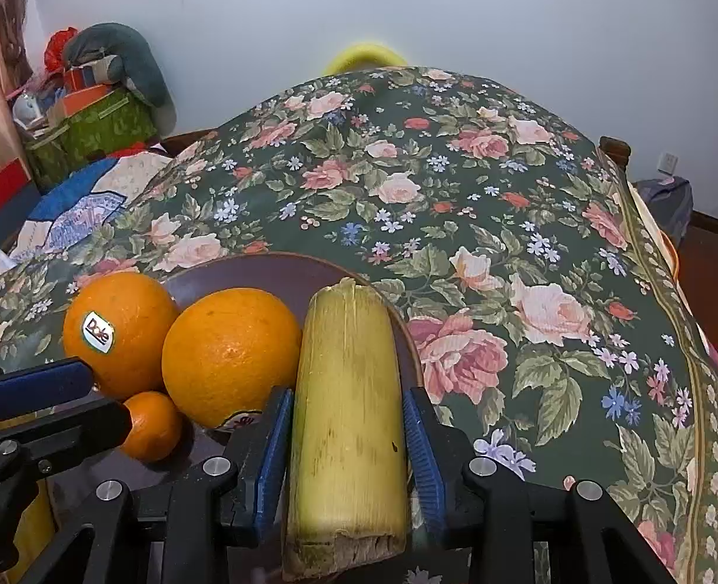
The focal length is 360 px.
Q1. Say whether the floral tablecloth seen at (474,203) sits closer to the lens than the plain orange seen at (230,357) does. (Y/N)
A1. N

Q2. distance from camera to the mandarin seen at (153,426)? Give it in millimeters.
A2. 126 mm or so.

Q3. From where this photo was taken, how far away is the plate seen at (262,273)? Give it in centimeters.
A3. Somewhere near 20.5 cm.

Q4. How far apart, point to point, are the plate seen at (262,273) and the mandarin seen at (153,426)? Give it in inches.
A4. Roughly 4.2 in in a straight line.

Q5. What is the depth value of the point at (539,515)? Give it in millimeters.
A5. I'd estimate 61 mm.

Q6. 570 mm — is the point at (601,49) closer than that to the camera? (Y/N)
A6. N

